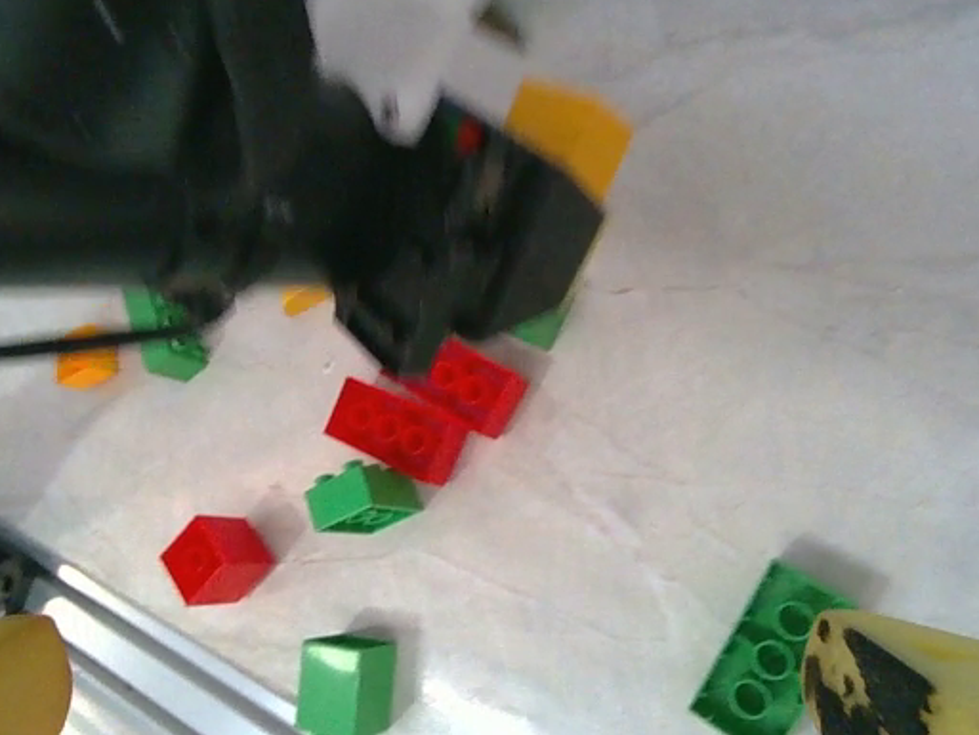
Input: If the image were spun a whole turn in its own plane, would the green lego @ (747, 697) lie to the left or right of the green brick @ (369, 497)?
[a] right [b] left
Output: [a] right
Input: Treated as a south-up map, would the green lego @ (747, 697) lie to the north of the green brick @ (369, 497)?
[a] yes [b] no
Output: [a] yes
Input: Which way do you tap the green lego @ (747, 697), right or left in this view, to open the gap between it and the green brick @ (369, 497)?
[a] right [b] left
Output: [a] right
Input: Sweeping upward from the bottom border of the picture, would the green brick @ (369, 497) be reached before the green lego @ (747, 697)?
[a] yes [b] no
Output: [b] no
